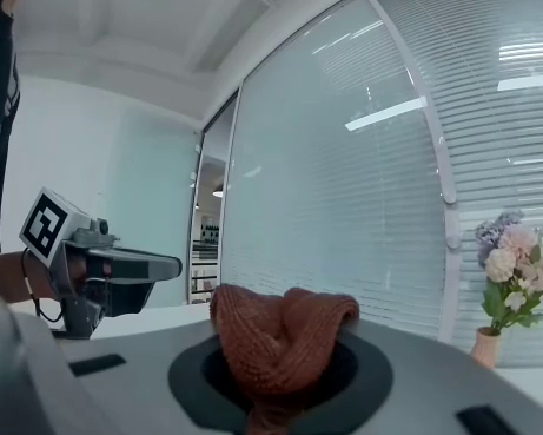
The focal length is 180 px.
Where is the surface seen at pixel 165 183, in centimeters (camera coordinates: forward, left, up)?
(167.8, 109.0, 34.7)

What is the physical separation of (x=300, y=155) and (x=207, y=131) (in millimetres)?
1650

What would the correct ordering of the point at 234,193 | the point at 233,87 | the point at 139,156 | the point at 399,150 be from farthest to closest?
the point at 139,156 > the point at 233,87 > the point at 234,193 > the point at 399,150

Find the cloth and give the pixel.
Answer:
[279,342]

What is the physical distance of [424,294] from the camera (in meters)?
0.303

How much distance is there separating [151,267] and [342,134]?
1.992 ft

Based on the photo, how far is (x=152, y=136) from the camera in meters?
1.573

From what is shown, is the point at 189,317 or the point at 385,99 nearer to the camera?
the point at 385,99

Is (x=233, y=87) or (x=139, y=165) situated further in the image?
(x=139, y=165)

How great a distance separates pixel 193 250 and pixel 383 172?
6.519 feet

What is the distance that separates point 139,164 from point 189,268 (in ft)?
3.873

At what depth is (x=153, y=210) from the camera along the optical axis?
1606 millimetres

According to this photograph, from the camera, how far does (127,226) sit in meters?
1.445

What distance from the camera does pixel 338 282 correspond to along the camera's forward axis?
0.490 meters

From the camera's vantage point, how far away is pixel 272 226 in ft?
2.494

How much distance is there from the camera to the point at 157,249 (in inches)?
63.60

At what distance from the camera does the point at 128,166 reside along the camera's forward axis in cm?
144.4

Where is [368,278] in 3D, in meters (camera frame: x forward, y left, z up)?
(0.422, -0.257, -0.166)
